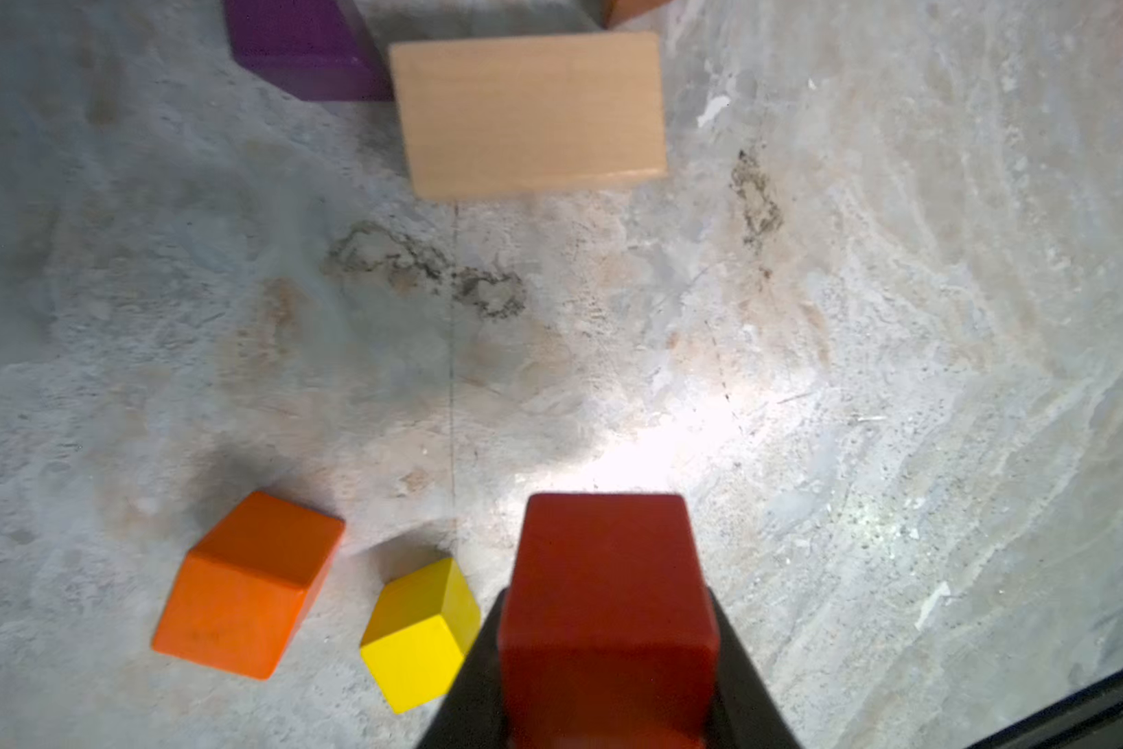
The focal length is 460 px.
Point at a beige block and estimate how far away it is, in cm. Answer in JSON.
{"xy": [520, 112], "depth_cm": 10.7}
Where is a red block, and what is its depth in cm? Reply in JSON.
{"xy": [607, 621], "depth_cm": 6.7}
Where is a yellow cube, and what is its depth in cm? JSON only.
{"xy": [424, 624], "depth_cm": 13.0}
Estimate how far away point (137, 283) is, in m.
0.124
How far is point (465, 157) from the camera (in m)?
0.107
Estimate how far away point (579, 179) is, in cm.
11.2
